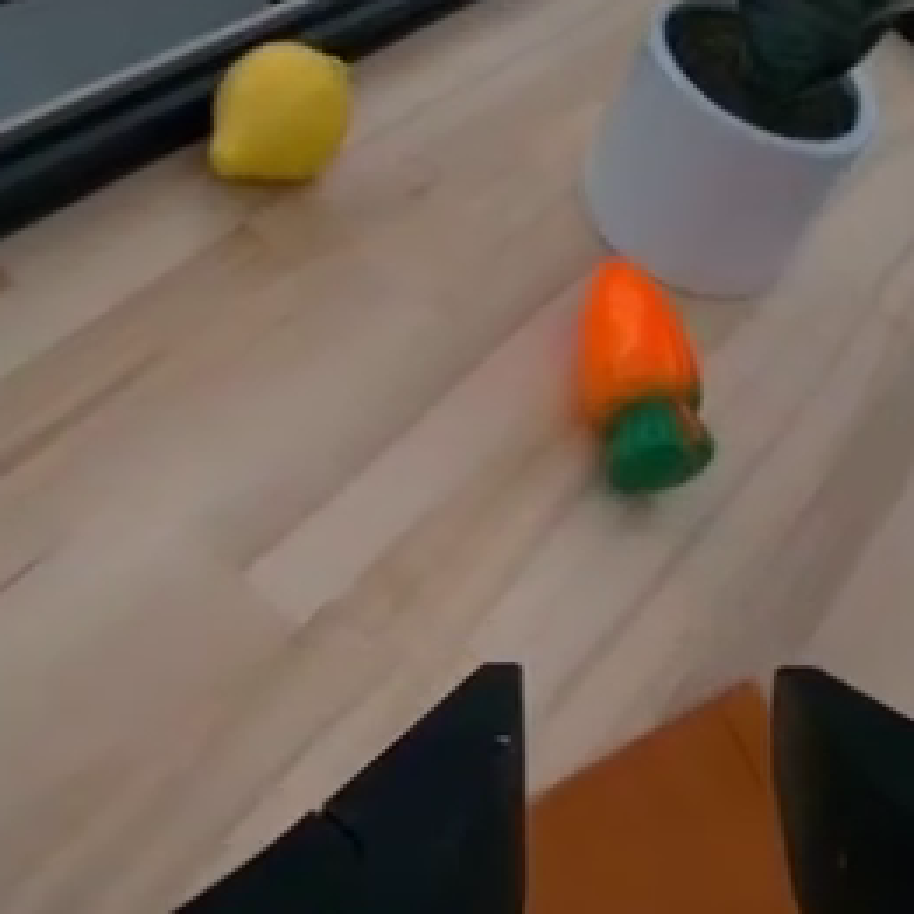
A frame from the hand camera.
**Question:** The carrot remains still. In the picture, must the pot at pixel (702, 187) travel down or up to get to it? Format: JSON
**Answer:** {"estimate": "down"}

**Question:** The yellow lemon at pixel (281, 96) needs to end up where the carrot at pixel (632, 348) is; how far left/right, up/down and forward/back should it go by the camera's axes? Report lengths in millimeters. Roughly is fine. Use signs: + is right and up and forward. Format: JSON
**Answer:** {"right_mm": 117, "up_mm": -86, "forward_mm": -8}

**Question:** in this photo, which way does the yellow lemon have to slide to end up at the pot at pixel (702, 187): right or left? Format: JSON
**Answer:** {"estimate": "right"}

